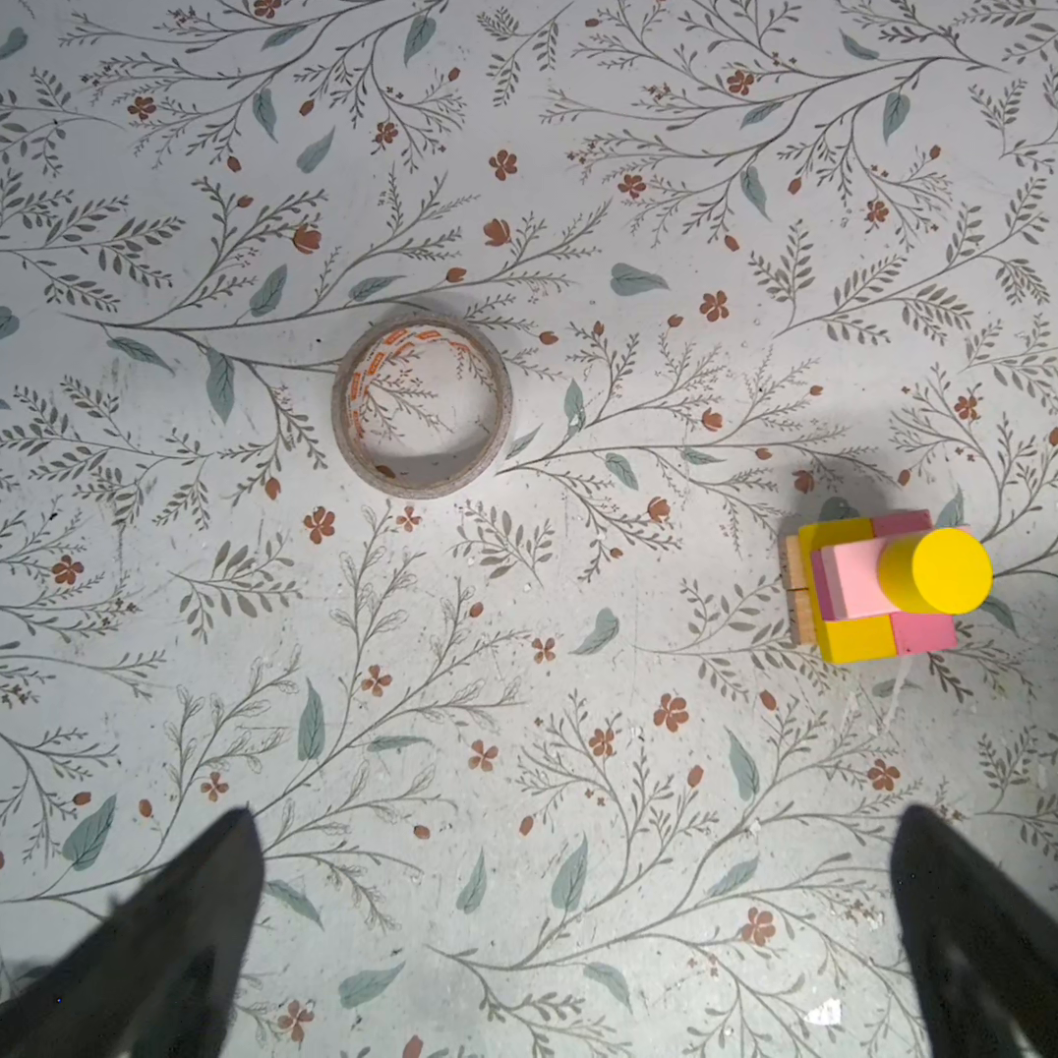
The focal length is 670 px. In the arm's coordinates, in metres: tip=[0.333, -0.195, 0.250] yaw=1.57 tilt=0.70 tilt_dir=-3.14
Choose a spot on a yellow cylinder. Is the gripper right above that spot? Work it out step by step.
Yellow cylinder: pixel (938, 568)
Spot straight below the gripper: (569, 702)
Offset right in the image ~ 0.138 m
Offset up in the image ~ 0.052 m
Image right, in the arm's axes = (cos(yaw), sin(yaw)) = (cos(1.57), sin(1.57)) = (0.001, 1.000)
Image up, in the arm's axes = (-sin(yaw), cos(yaw)) = (-1.000, 0.001)
Move = offset right * image right + offset up * image up = 0.138 * (0.001, 1.000) + 0.052 * (-1.000, 0.001) = (-0.052, 0.138) m
New position = tip + move = (0.333, -0.195) + (-0.052, 0.138) = (0.281, -0.057) m
Length of the move = sqrt((-0.052)**2 + 0.138**2) = 0.147 m
Lined up (within 0.02 m)? 0.147 >= 0.02, so no
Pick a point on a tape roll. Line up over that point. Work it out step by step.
Tape roll: pixel (420, 391)
Spot straight below the gripper: (569, 702)
Offset right in the image ~ -0.080 m
Offset up in the image ~ 0.148 m
Image right, in the arm's axes = (cos(yaw), sin(yaw)) = (cos(1.57), sin(1.57)) = (0.001, 1.000)
Image up, in the arm's axes = (-sin(yaw), cos(yaw)) = (-1.000, 0.001)
Move = offset right * image right + offset up * image up = -0.080 * (0.001, 1.000) + 0.148 * (-1.000, 0.001) = (-0.148, -0.080) m
New position = tip + move = (0.333, -0.195) + (-0.148, -0.080) = (0.185, -0.275) m
Length of the move = sqrt((-0.148)**2 + (-0.080)**2) = 0.168 m
Lined up before the move (within 0.02 m)? 0.168 >= 0.02, so no
